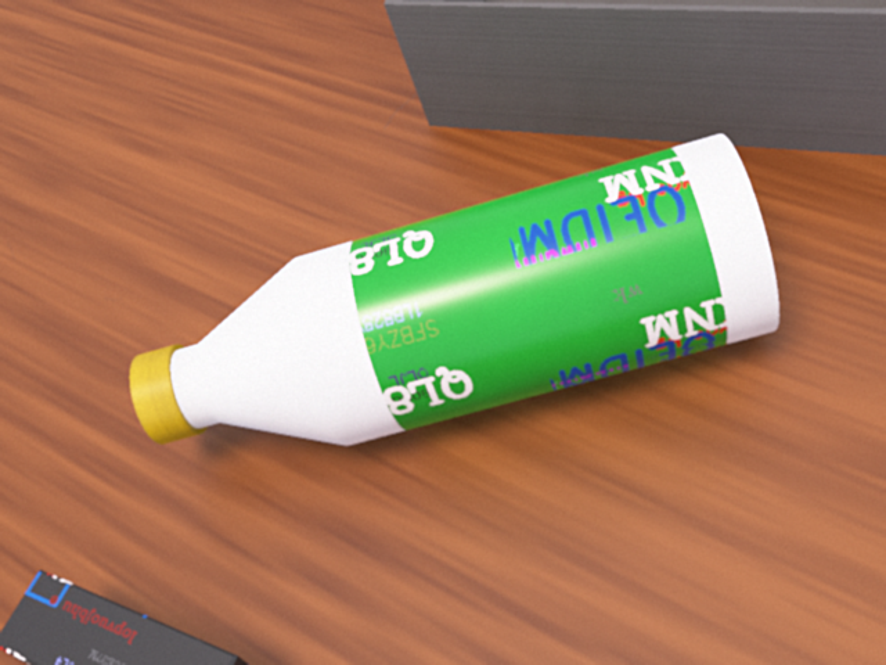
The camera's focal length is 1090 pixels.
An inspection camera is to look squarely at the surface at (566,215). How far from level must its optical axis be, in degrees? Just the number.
90
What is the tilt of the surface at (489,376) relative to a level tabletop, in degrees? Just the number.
78
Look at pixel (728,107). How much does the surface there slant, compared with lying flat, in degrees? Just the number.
90
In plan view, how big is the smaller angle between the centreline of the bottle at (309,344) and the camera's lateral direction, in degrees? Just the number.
9
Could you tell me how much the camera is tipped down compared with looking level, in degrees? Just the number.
53
